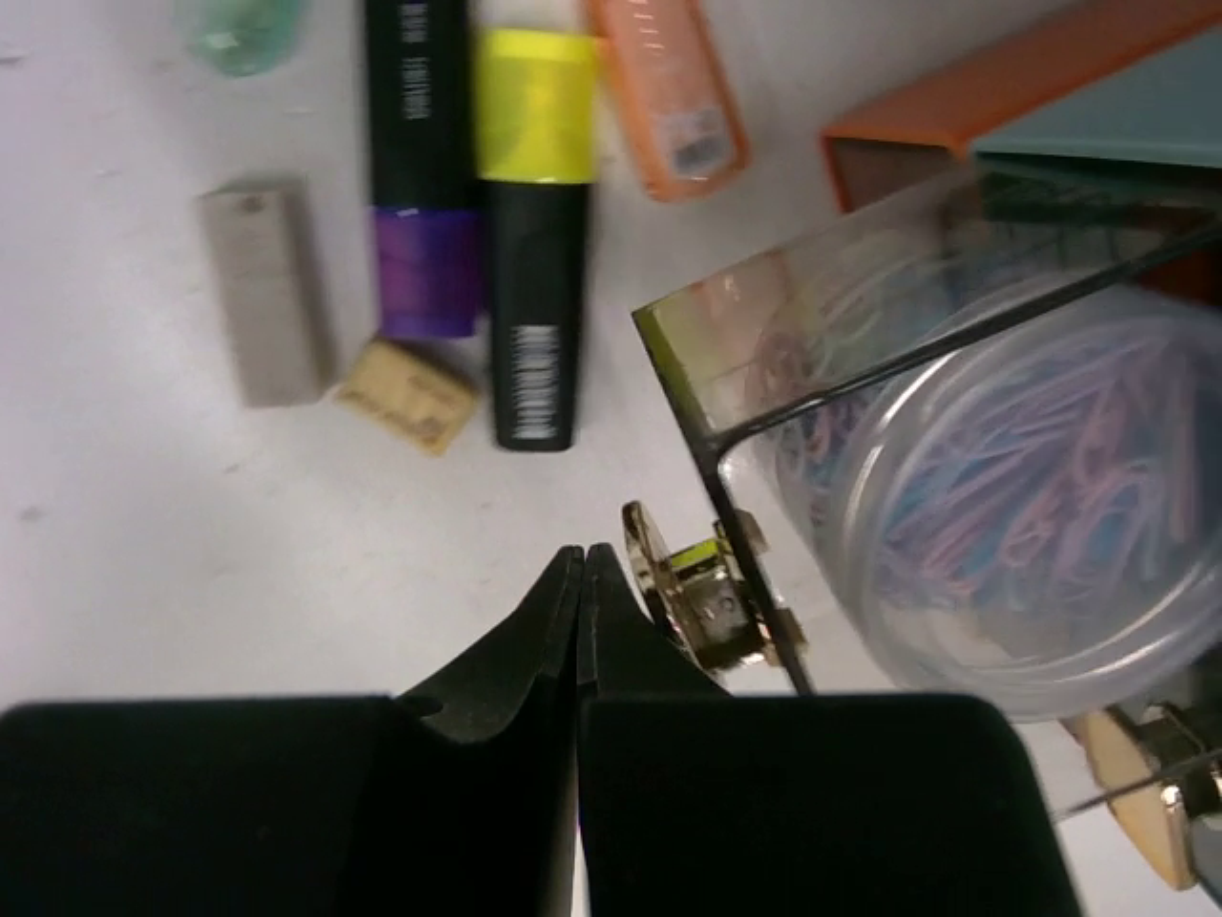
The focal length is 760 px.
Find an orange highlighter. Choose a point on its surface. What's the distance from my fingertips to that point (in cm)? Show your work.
Where the fingertips would meet: at (588, 561), depth: about 14.9 cm
Orange highlighter: at (673, 94), depth: about 17.6 cm
Ahead = object depth - fingertip depth = 17.6 - 14.9 = 2.7 cm
Right of the fingertips: about 1.9 cm
Down from the fingertips: about -10.6 cm
Distance = sqrt(ahead^2 + right^2 + down^2) = sqrt(2.7^2 + 1.9^2 + (-10.6)^2) = 11.1 cm
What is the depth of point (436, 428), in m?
0.208
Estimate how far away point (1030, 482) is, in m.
0.097
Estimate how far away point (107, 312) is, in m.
0.197
